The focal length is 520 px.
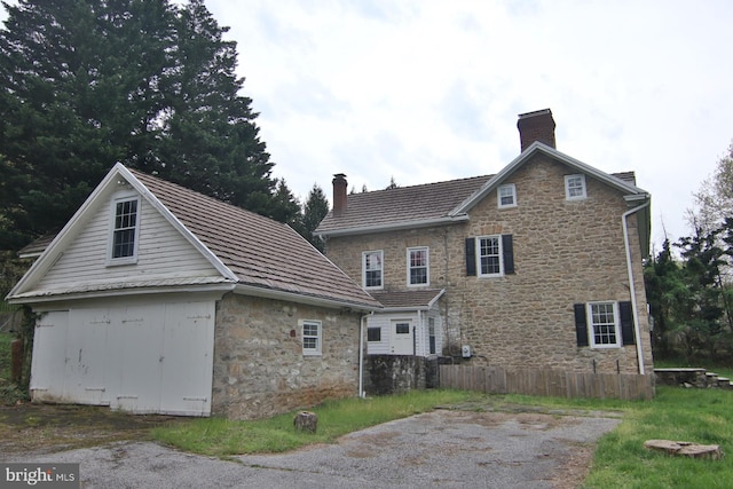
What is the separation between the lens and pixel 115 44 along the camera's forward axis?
25969 millimetres

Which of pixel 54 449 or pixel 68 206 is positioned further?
pixel 68 206

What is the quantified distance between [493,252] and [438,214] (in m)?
2.81

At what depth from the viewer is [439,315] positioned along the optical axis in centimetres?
2162

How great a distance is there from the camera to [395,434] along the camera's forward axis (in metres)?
10.1

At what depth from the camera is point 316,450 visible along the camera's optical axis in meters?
8.31

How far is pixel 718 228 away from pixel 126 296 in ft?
107

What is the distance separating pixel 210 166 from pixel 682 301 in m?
24.9

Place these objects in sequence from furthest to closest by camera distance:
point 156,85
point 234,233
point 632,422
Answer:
point 156,85 → point 234,233 → point 632,422

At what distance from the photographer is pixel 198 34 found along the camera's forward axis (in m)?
32.0

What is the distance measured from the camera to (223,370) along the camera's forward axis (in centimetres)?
1070

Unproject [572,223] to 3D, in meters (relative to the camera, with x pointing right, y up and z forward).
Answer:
(7.86, 0.79, 20.06)

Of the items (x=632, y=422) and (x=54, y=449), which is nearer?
(x=54, y=449)

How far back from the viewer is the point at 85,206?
13.3 metres

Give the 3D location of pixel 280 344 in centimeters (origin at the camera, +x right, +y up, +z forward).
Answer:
(-205, -236, 1241)

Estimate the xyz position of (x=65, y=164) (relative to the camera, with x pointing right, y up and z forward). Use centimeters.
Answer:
(-1211, 323, 2112)

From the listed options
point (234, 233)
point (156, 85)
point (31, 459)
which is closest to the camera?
point (31, 459)

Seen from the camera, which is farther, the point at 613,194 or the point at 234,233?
the point at 613,194

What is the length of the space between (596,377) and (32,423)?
1472 cm

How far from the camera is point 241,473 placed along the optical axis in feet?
22.0

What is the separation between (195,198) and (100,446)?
24.9 feet

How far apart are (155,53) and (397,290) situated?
60.6ft

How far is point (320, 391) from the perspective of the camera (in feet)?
45.4
